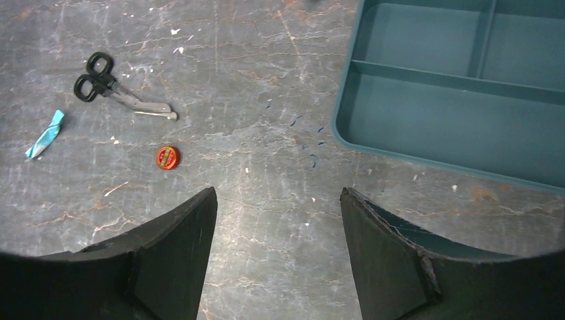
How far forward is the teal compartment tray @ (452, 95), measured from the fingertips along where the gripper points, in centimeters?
The teal compartment tray @ (452, 95) is 12.7 centimeters ahead.
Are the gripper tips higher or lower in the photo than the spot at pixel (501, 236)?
In the photo, the gripper tips appear higher than the spot at pixel (501, 236).
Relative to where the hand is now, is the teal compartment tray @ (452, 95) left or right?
Hmm, right.
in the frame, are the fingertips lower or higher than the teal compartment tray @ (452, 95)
In the frame, the fingertips appear lower than the teal compartment tray @ (452, 95).
